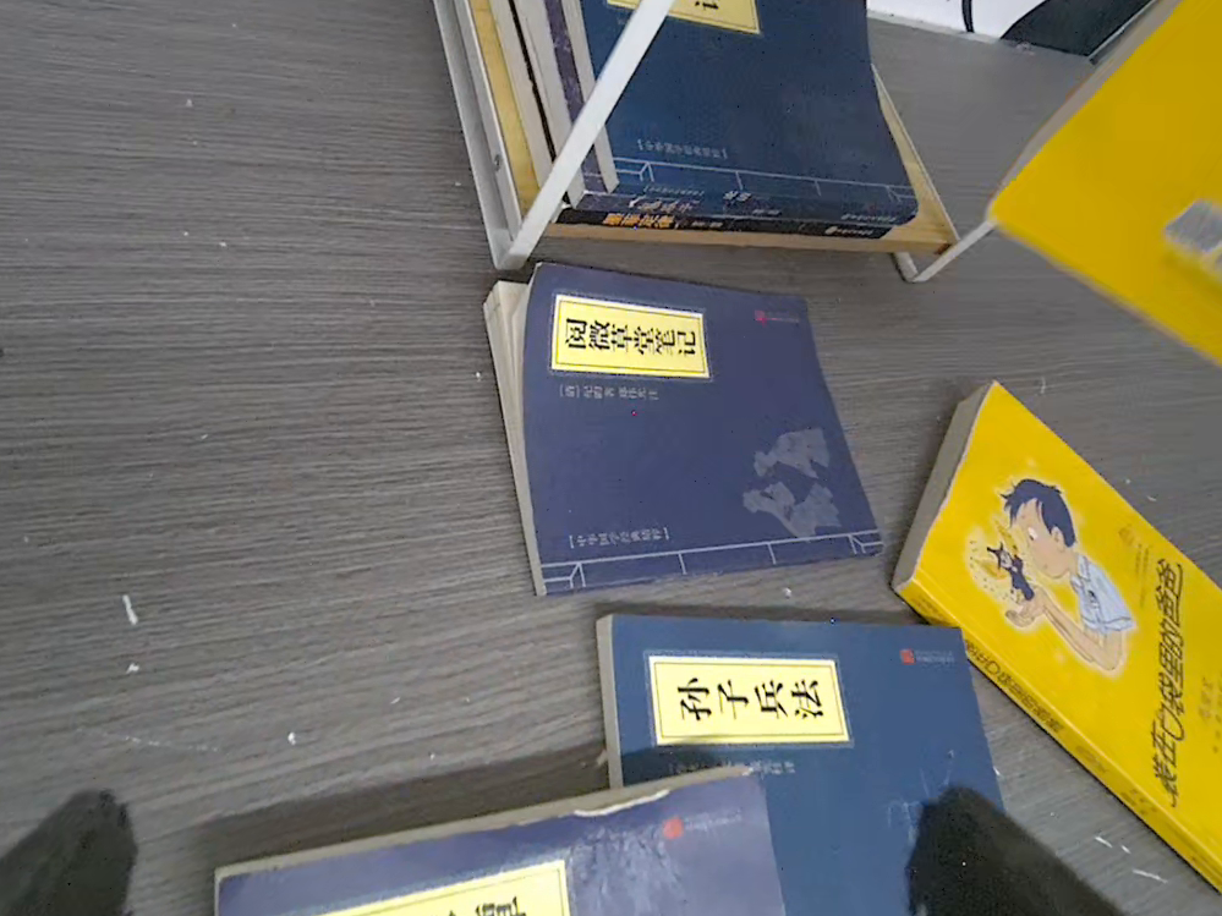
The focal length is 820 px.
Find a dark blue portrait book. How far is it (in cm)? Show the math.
Position in the image: (672, 418)
Opposite edges: (662, 280), (704, 574)
Apparent size = sqrt((704 - 662)^2 + (574 - 280)^2) = 297 px
True size: about 12.6 cm
Distance from the camera = focal length * true size / apparent size = 820 * 12.6 / 297 = 34.8 cm
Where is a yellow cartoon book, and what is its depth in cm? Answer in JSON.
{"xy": [1088, 612], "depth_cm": 41.5}
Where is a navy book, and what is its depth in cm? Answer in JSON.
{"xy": [826, 703], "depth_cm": 34.4}
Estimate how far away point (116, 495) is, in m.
0.288
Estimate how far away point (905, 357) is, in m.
0.479
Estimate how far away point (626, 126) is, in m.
0.358
